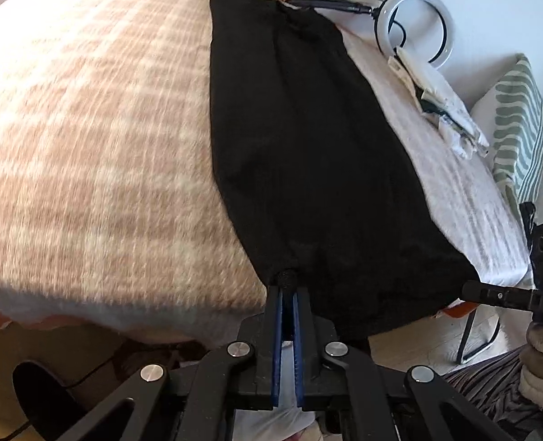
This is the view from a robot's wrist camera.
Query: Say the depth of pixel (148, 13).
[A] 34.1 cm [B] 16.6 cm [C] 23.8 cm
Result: C
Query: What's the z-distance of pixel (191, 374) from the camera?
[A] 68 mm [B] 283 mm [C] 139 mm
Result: A
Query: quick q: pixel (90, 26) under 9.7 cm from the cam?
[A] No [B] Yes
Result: A
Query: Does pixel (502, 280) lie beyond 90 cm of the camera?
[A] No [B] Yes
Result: A
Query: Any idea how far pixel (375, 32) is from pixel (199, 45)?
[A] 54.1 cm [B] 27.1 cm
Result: A
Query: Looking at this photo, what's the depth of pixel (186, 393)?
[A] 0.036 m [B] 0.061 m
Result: B
